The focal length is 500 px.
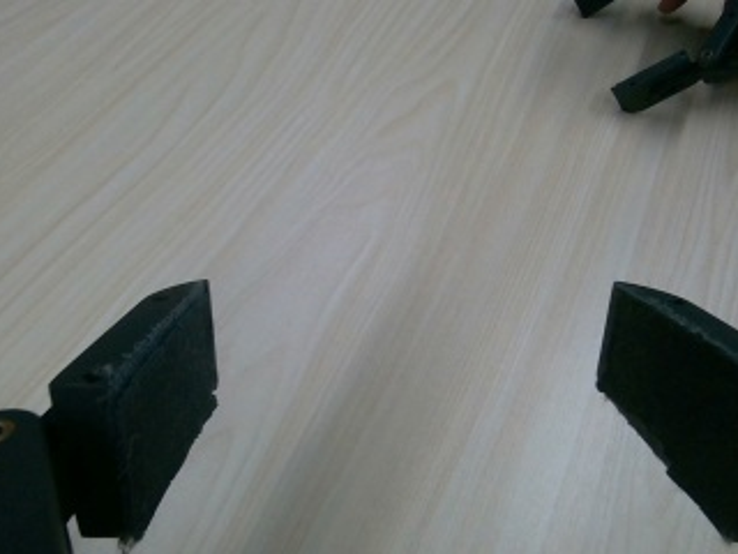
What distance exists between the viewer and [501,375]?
224mm

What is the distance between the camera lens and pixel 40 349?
0.22 m

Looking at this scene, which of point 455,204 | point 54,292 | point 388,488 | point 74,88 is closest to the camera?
point 388,488

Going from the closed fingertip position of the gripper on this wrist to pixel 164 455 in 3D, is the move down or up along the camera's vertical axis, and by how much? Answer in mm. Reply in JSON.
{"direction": "down", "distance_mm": 19}

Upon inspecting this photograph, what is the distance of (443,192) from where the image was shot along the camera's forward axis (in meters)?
0.27

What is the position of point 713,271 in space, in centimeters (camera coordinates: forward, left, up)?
(25.6, -17.7, 0.3)

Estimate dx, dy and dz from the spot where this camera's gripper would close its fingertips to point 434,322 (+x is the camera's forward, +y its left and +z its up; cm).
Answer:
(12.0, -2.2, -1.3)

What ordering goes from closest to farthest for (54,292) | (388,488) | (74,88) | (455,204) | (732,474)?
(732,474) → (388,488) → (54,292) → (455,204) → (74,88)

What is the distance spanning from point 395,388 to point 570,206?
141 mm

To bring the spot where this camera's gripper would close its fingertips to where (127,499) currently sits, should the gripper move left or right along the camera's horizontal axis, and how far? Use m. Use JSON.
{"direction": "left", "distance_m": 0.041}

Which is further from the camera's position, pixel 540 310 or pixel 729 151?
pixel 729 151

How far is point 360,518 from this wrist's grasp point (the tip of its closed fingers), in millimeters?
118

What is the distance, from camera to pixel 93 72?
0.983 feet

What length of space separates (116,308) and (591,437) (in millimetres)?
218

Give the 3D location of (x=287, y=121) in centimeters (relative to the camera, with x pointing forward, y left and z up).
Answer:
(28.8, 4.7, 9.0)

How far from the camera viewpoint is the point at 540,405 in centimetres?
21.9

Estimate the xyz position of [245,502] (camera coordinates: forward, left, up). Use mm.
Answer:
(194, 48, -87)

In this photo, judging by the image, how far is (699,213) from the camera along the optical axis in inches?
10.77

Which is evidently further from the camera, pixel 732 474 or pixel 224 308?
pixel 224 308

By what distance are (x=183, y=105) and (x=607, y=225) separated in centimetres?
24.7

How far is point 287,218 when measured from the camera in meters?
0.26

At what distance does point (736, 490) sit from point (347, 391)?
0.529 feet

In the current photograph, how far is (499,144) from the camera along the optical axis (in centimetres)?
28.9

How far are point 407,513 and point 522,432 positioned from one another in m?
0.06

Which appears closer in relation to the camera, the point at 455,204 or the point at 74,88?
the point at 455,204

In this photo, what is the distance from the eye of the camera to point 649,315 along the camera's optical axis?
84 millimetres

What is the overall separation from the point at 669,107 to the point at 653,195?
2.97 inches
